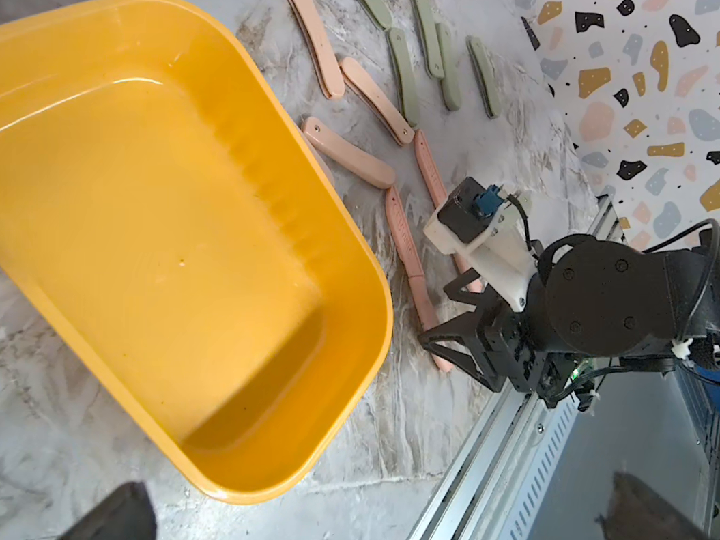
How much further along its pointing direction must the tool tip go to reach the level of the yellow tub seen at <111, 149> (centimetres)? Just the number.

20.1

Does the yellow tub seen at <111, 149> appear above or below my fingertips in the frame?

above

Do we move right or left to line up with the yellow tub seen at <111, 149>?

left

